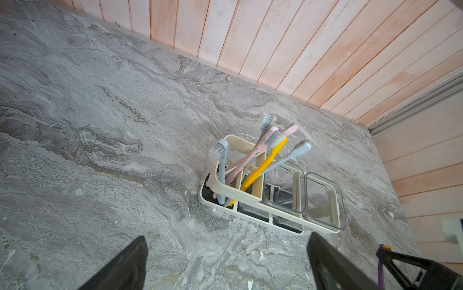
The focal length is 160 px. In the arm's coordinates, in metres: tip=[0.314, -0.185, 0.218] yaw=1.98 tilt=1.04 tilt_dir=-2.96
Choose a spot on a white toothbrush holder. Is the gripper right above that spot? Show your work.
White toothbrush holder: pixel (230, 189)
Where the gripper would land: (181, 246)
Error right in the image ≈ 0.039 m
Error up in the image ≈ 0.057 m
Image right, in the arm's axes = (cos(yaw), sin(yaw)) = (cos(1.98), sin(1.98)) = (-0.398, 0.917)
Image up, in the arm's axes = (-sin(yaw), cos(yaw)) = (-0.917, -0.398)
Move = error right × image right + error up × image up = 0.039 × (-0.398, 0.917) + 0.057 × (-0.917, -0.398) = (-0.068, 0.013) m
Goal = tip + move = (0.314, -0.185) + (-0.068, 0.013) = (0.246, -0.172) m
Distance to move = √((-0.068)² + 0.013²) = 0.069 m
Lined up (within 0.02 m)? 0.069 ≥ 0.02, so no
